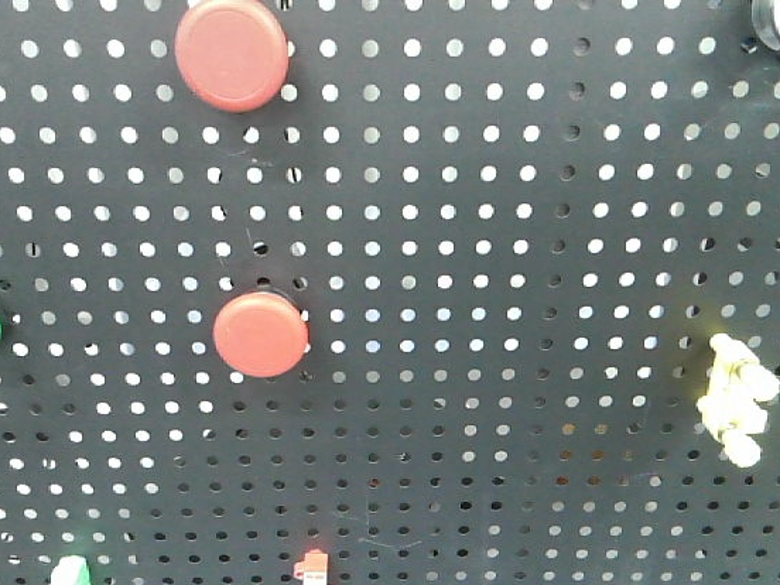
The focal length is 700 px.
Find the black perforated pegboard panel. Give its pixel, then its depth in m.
(513, 240), 0.294 m
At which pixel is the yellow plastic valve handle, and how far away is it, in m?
(732, 411), 0.300 m
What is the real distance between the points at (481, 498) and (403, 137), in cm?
18.6
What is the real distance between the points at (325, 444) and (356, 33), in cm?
18.5
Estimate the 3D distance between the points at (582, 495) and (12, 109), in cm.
31.3
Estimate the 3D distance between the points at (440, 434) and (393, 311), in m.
0.071
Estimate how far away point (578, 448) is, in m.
0.344
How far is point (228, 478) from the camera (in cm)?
34.7
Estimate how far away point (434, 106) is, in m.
0.272
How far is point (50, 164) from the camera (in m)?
0.279
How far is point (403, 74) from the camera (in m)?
0.266
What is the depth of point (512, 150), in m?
0.278
